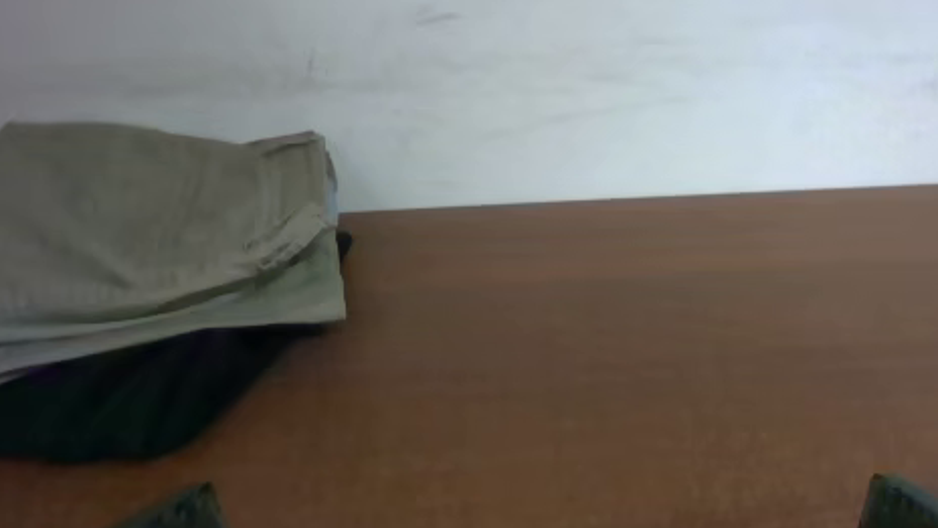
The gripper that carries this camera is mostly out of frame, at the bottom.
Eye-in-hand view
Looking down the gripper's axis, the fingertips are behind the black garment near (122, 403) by 216 mm.
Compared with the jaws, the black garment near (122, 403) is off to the left.
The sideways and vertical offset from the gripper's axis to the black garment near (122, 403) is 230 mm left and 142 mm down.
